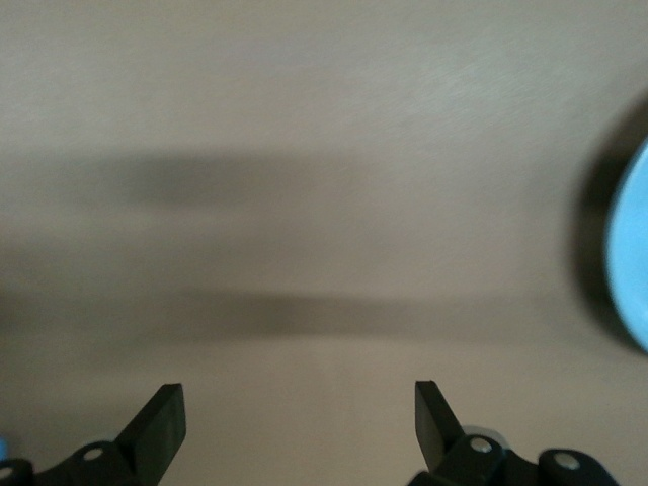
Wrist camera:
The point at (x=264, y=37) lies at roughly 20.9 cm from the camera.
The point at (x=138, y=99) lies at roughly 21.8 cm from the camera.
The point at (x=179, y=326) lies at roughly 25.5 cm from the camera.
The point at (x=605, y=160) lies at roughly 22.4 cm from the camera.
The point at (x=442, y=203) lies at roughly 23.3 cm from the camera.
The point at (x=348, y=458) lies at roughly 28.3 cm from the camera.
